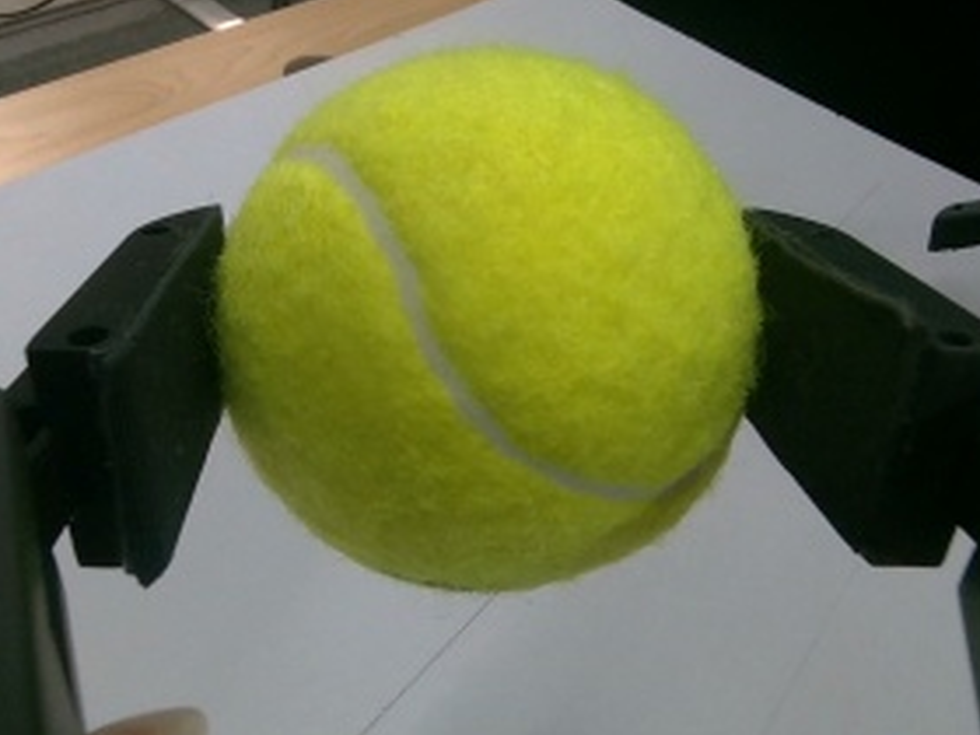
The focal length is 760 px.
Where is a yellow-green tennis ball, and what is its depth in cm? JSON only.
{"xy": [488, 306], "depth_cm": 7.8}
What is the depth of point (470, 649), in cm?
24.6
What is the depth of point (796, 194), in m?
0.459
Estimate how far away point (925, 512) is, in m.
0.081
